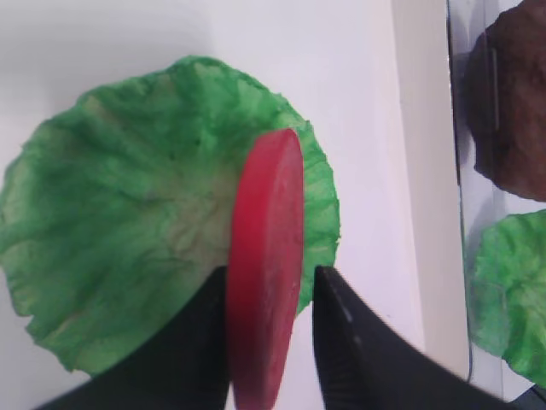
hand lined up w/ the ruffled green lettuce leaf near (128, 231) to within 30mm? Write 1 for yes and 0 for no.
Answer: 0
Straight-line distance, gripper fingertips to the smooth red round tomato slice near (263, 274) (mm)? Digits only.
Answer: 34
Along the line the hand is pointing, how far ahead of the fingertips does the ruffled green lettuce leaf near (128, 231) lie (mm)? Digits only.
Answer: 21
